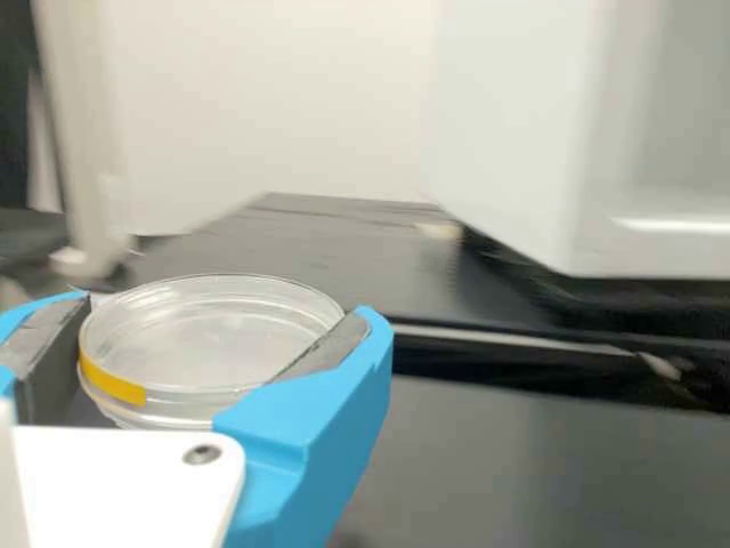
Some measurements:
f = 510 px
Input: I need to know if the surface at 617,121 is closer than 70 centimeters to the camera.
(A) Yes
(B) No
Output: A
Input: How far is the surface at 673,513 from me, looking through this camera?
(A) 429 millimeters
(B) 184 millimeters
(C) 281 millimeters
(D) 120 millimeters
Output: B
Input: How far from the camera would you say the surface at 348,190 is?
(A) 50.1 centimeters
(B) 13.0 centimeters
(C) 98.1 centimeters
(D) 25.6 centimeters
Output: C
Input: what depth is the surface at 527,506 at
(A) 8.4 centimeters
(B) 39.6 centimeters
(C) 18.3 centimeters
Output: C
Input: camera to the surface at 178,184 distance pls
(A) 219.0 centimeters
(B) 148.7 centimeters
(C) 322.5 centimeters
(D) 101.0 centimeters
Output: D
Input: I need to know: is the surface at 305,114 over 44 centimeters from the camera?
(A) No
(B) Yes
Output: B
